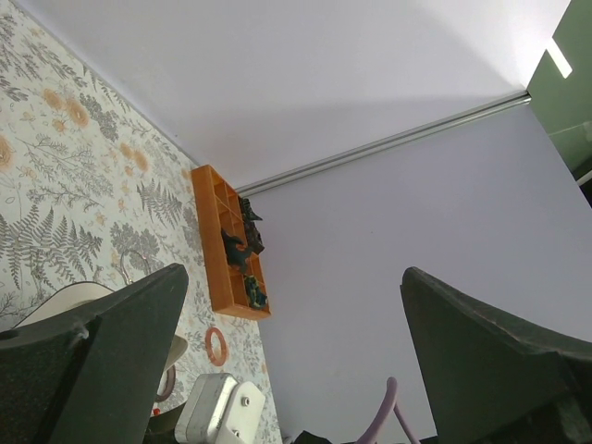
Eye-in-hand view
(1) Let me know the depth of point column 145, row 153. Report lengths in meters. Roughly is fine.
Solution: The depth of point column 145, row 153 is 0.68 m.
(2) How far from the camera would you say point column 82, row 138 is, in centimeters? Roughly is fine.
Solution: Looking through the camera, point column 82, row 138 is about 51 cm away.
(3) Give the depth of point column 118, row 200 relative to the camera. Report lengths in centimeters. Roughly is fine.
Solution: The distance from the camera to point column 118, row 200 is 55 cm.
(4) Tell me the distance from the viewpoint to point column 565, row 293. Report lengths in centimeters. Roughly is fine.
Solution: The distance between the lens and point column 565, row 293 is 89 cm.
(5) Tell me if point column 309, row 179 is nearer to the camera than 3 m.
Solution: Yep
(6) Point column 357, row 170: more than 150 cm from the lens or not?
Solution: Nope
